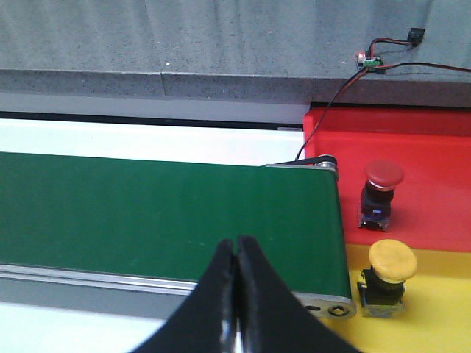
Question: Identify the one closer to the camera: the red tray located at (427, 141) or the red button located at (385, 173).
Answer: The red button

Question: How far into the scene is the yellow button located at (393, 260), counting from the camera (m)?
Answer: 0.296 m

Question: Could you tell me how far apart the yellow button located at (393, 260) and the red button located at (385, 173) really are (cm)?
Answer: 10.9 cm

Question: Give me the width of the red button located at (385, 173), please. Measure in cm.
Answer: 3.6 cm

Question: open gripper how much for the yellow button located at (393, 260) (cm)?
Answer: 3.7 cm

